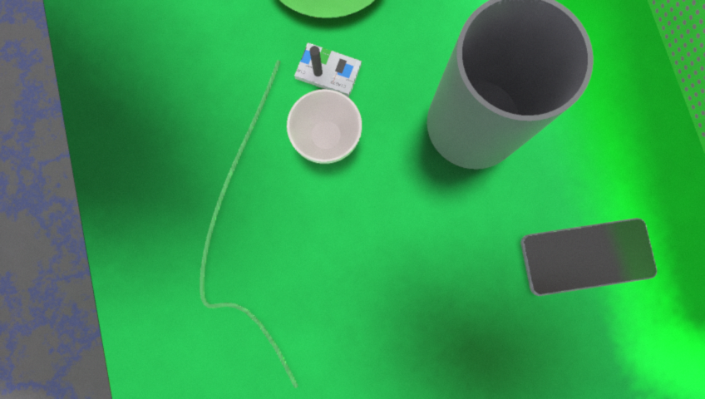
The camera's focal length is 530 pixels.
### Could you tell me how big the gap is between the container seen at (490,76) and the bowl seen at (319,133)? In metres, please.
0.083

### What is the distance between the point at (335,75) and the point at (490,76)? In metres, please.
0.192

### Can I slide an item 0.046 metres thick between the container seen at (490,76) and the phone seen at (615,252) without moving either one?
yes

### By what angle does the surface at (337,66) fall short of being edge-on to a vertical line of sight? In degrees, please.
90

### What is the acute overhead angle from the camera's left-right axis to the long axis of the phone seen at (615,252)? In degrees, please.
9

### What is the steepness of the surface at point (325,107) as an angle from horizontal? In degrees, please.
48

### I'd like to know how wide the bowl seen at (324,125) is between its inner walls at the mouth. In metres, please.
0.083

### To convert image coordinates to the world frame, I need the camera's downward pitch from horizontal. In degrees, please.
81

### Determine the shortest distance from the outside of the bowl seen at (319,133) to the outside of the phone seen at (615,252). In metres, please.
0.229

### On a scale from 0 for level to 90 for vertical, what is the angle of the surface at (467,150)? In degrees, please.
90

